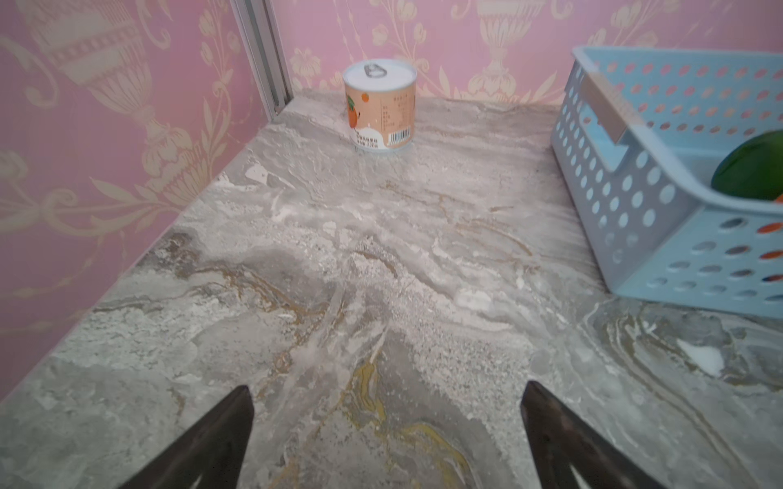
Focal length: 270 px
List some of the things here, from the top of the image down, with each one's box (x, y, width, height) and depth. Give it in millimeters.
blue plastic basket: [552, 47, 231, 271]; 150 mm
orange tin can: [343, 59, 74, 93]; 261 mm

